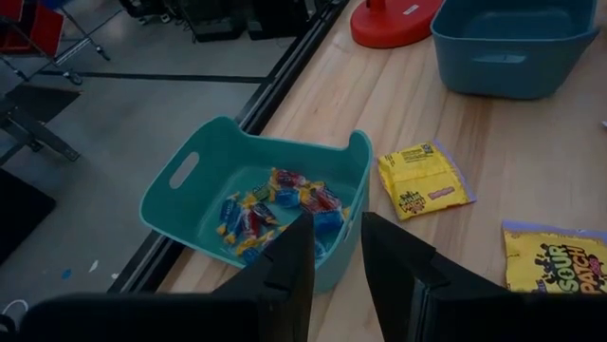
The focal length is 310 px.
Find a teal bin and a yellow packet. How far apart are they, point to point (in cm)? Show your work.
Teal bin: pixel (510, 43), depth: about 28.1 cm
Yellow packet: pixel (422, 180), depth: about 29.8 cm
Offset across the image: about 14.8 cm
Depth offset = 29.8 - 28.1 = 1.7 cm
Distance = sqrt(offset across the image^2 + depth offset^2) = sqrt(14.8^2 + 1.7^2) = 14.9 cm
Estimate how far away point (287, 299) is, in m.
0.06
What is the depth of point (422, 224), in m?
0.28
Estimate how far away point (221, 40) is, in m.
2.73
